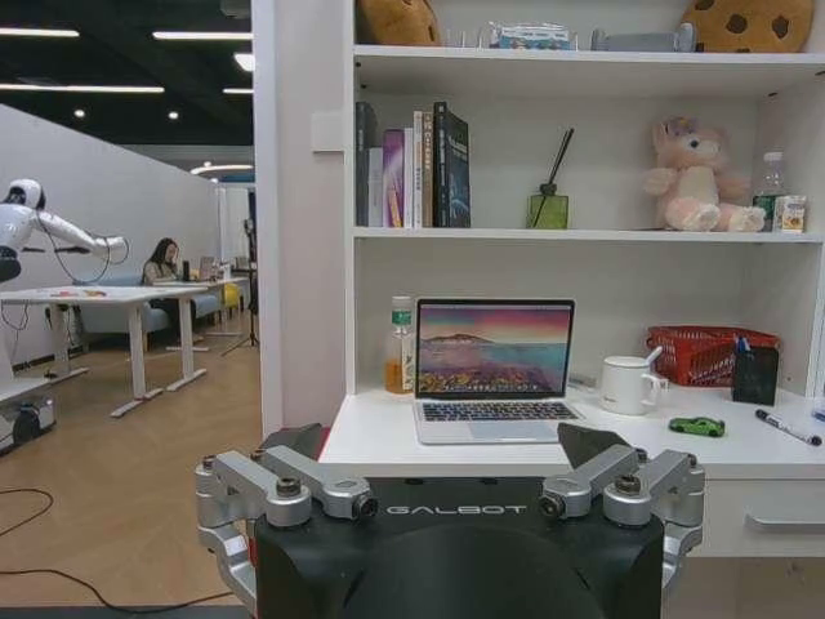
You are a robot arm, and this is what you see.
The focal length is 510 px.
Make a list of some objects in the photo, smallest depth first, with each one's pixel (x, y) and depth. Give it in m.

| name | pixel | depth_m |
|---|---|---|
| white table | [766, 490] | 0.719 |
| green toy car | [699, 426] | 0.811 |
| white mug | [628, 387] | 0.904 |
| silver laptop | [489, 372] | 0.945 |
| black pen holder | [754, 377] | 0.975 |
| book | [427, 173] | 1.002 |
| book | [365, 119] | 1.003 |
| plastic bottle | [400, 346] | 1.016 |
| book | [393, 191] | 1.027 |
| book | [375, 200] | 1.038 |
| book | [451, 191] | 1.044 |
| plastic bottle | [771, 185] | 1.065 |
| red plastic basket | [703, 356] | 1.081 |
| pink teddy bear | [691, 182] | 1.089 |
| green reed diffuser | [548, 209] | 1.160 |
| white table | [132, 298] | 3.061 |

